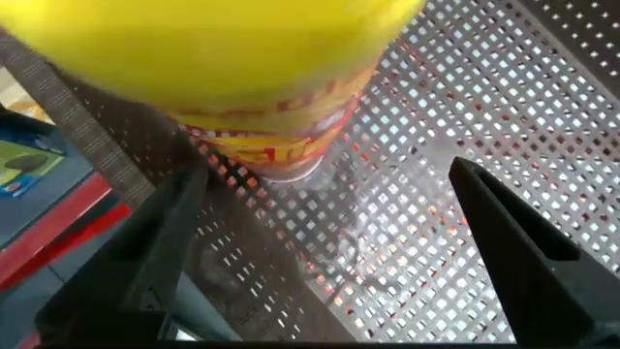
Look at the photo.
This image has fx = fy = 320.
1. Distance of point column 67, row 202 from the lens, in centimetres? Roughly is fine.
Point column 67, row 202 sits about 53 cm away.
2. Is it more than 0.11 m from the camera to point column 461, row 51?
Yes
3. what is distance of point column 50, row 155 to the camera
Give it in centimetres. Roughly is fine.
48 cm.
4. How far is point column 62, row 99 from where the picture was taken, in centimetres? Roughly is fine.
19 cm, roughly.
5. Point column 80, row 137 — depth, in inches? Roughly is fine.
About 7 in from the camera.
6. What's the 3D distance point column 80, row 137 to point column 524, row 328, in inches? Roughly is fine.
~9 in
